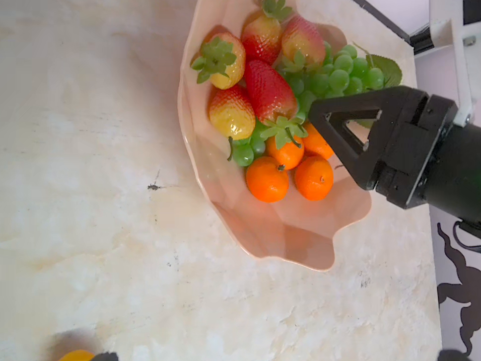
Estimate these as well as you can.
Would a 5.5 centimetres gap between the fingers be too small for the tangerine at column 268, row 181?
No
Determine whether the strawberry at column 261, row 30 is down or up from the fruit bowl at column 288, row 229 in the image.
Up
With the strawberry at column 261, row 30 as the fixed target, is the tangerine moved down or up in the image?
Up
